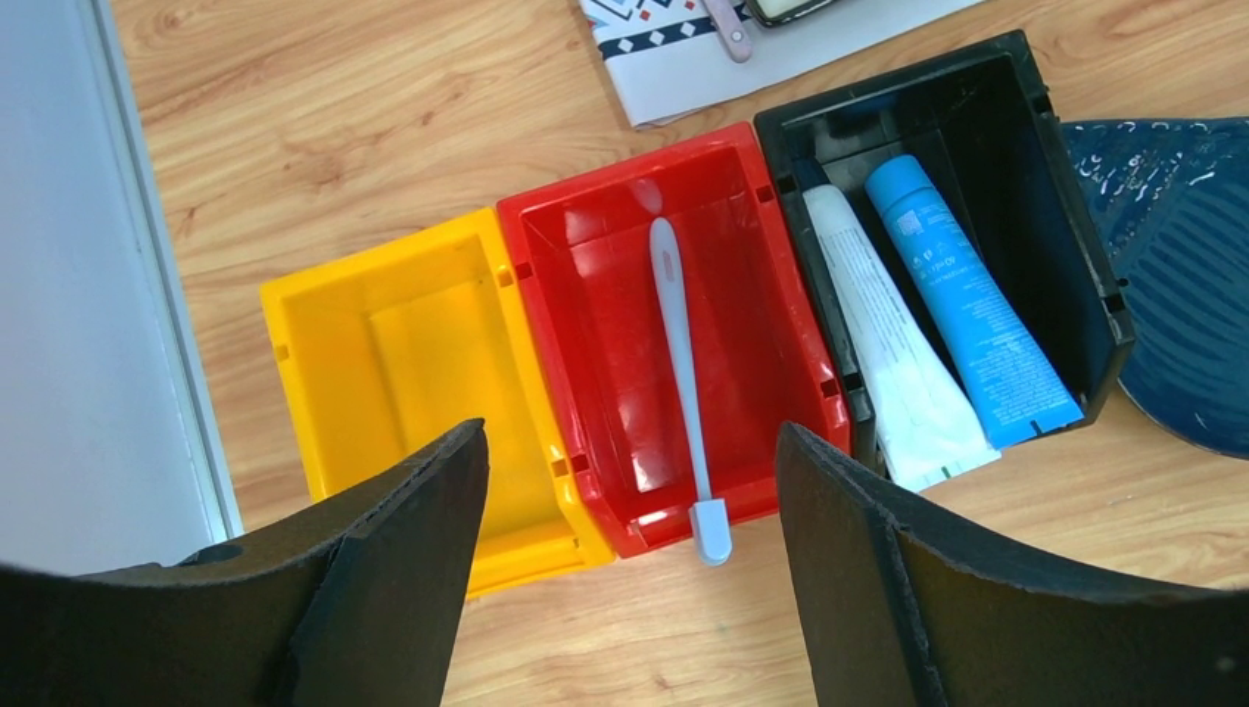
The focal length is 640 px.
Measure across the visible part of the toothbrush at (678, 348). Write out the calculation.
True span ≈ 17.9 cm
Edge pixels: (655, 222), (717, 564)
Span in the image = √((717 - 655)² + (564 - 222)²) = 348 px
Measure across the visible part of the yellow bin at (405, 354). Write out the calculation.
True span ≈ 11.6 cm
Edge pixels: (305, 467), (544, 386)
Span in the image = √((544 - 305)² + (467 - 386)²) = 252 px
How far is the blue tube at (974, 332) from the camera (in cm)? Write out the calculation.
True span ≈ 14.6 cm
Edge pixels: (871, 174), (1039, 432)
Span in the image = √((1039 - 871)² + (432 - 174)²) = 308 px
Depth = focal length × true span / span in the image = 640 × 14.6 / 308 = 30.3 cm
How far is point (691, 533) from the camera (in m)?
0.317
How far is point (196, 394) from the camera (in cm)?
41.4
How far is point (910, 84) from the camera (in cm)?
27.4
